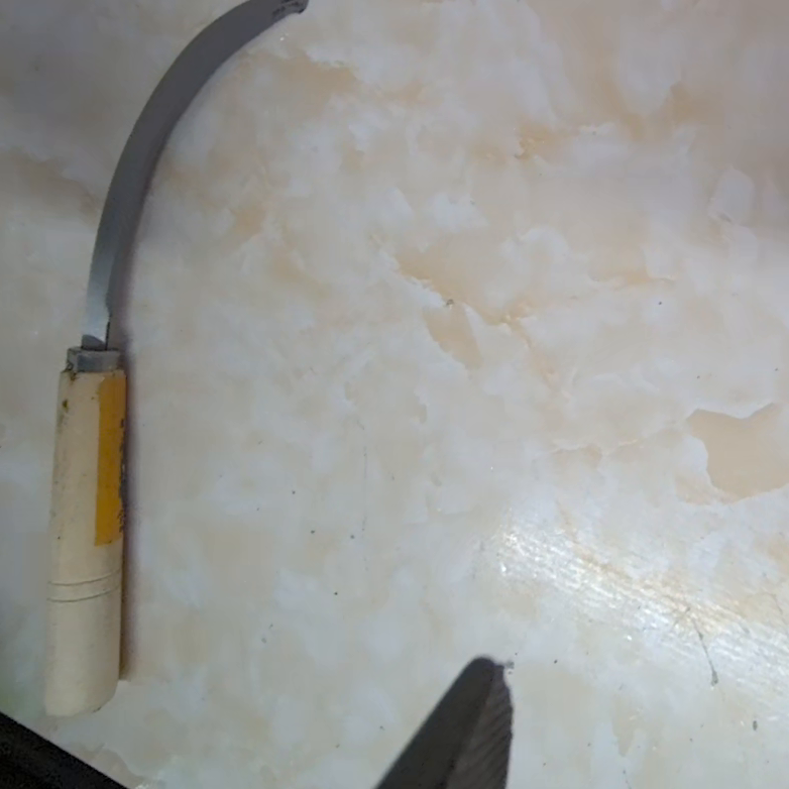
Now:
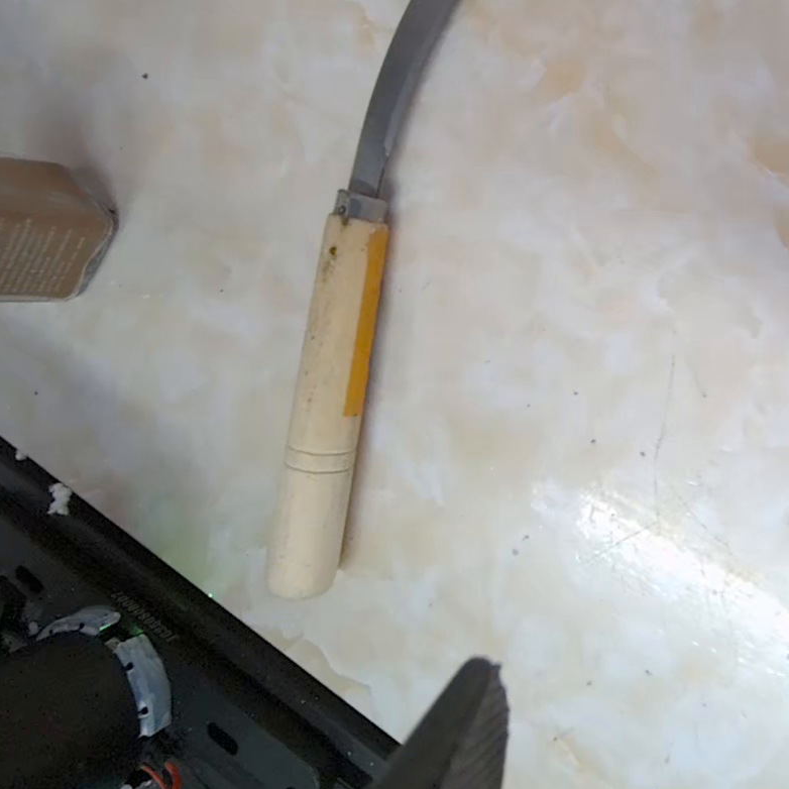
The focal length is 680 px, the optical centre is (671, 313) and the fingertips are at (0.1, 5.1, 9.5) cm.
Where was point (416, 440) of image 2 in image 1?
[173, 554]
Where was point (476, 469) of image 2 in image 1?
[224, 572]
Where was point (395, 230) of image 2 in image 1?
[131, 372]
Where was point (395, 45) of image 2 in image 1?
[105, 213]
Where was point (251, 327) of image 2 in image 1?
[28, 475]
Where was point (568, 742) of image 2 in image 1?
out of view
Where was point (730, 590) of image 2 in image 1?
[434, 644]
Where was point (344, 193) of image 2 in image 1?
[73, 351]
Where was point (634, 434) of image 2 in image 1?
[343, 520]
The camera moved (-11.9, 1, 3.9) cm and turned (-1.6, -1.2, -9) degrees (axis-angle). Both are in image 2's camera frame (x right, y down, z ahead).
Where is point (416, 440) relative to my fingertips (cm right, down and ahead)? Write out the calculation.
Same point in image 1: (173, 554)
Lens distortion: small
Corrected for the turn = (173, 554) rotated by (1.6, 1.2, 9) degrees = (169, 452)
Shift in x = 169 − 416 = -247 px
Pixels from centre = 169 − 671 = -502 px
Depth = (focal length × move right − pixels from centre × move ahead) ÷ shift = (680 × (-11.9) − (-502) × 3.9) ÷ (-247) = (-8092 − (-1957.8)) ÷ (-247) = -6134.2 ÷ (-247) = 24.8 cm
Right of the camera ≈ -9.3 cm
Down from the camera ≈ 4.3 cm
Offset = (right, down, depth) − fingertips = (-9.3, 4.3, 24.8) − (0.1, 5.1, 9.5) = (-9.4, -0.8, 15.3) cm
Between the fingers? no
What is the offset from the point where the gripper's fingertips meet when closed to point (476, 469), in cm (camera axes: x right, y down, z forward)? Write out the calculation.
Same point in image 1: (224, 572)
Lens distortion: small
Corrected for the turn = (224, 572) rotated by (1.6, 1.2, 9) degrees = (215, 477)
Shift in x = 215 − 476 = -261 px
Pixels from centre = 215 − 671 = -456 px
Depth = (focal length × move right − pixels from centre × move ahead) ÷ shift = (680 × (-11.9) − (-456) × 3.9) ÷ (-261) = (-8092 − (-1778.4)) ÷ (-261) = -6313.6 ÷ (-261) = 24.2 cm
Right of the camera ≈ -6.9 cm
Down from the camera ≈ 5.2 cm
Offset = (right, down, depth) − fingertips = (-6.9, 5.2, 24.2) − (0.1, 5.1, 9.5) = (-7.0, 0.1, 14.7) cm
Between the fingers? no
